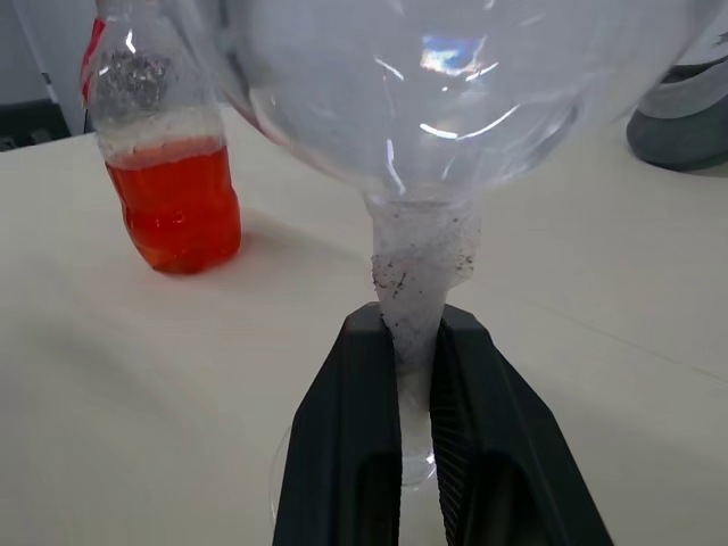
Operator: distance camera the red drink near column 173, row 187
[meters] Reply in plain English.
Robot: Looking through the camera, the red drink near column 173, row 187 is about 0.240 m away.
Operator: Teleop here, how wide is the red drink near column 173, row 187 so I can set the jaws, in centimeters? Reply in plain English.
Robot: The real width of the red drink near column 173, row 187 is roughly 6.3 cm.
